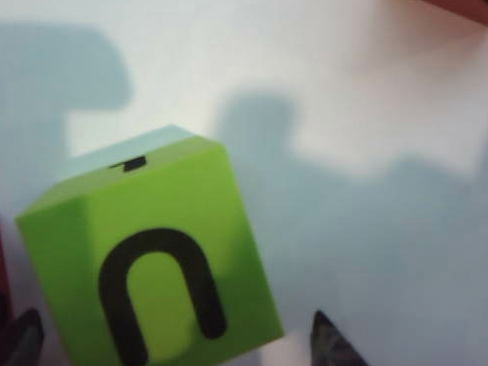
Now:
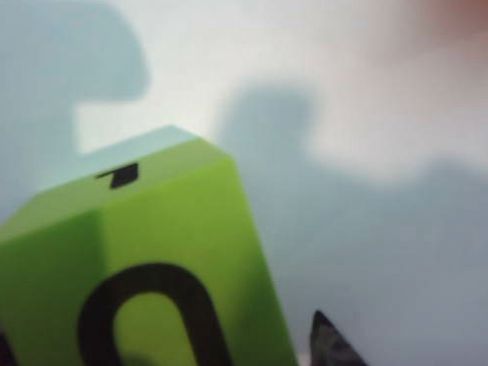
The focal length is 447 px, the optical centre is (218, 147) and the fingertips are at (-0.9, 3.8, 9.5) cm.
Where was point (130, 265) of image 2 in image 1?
[141, 229]
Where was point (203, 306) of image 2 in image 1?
[200, 264]
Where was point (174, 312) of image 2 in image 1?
[176, 269]
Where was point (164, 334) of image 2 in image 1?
[168, 287]
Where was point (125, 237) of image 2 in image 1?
[137, 207]
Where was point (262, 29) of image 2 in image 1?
[249, 44]
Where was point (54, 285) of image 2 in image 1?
[80, 244]
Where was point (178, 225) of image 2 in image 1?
[179, 198]
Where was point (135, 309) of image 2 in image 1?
[146, 265]
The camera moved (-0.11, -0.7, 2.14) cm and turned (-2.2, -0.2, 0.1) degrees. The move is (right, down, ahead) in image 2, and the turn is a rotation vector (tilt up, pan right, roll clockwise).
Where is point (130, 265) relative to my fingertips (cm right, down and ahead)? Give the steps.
Match in image 1: (141, 229)
Lens distortion: small
With the camera's turn undone = (141, 229) rotated by (2.2, 0.2, -0.1) degrees = (143, 211)
Shift in y = 211 - 265 = -54 px
Pixels from centre = 211 - 147 = 64 px
Depth = (focal length * move down - pixels from centre * move ahead) / shift = (447 * (-0.7) - 64 * 2.14) / (-54) = (-312.9 - 136.96) / (-54) = -449.86 / (-54) = 8.3 cm
Right of the camera = (x - centre x) * depth / focal length = (130 - 218) * 8.3 / 447 = -1.6 cm
Down from the camera = (y - centre y) * depth / focal length = (265 - 147) * 8.3 / 447 = 2.2 cm
Offset = (right, down, depth) - fingertips = (-1.6, 2.2, 8.3) - (-0.9, 3.8, 9.5) = (-0.7, -1.6, -1.2) cm
If I closed now, would that point be between the fingertips? no
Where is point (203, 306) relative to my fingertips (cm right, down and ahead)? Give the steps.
Match in image 1: (200, 264)
Lens distortion: small
With the camera's turn undone = (200, 264) rotated by (2.2, 0.2, -0.1) degrees = (202, 246)
Shift in y = 246 - 306 = -60 px
Pixels from centre = 246 - 147 = 99 px
Depth = (focal length * move down - pixels from centre * move ahead) / shift = (447 * (-0.7) - 99 * 2.14) / (-60) = (-312.9 - 211.86) / (-60) = -524.76 / (-60) = 8.7 cm
Right of the camera = (x - centre x) * depth / focal length = (203 - 218) * 8.7 / 447 = -0.3 cm
Down from the camera = (y - centre y) * depth / focal length = (306 - 147) * 8.7 / 447 = 3.1 cm
Offset = (right, down, depth) - fingertips = (-0.3, 3.1, 8.7) - (-0.9, 3.8, 9.5) = (0.6, -0.7, -0.8) cm
If I closed now, would that point be between the fingertips? yes
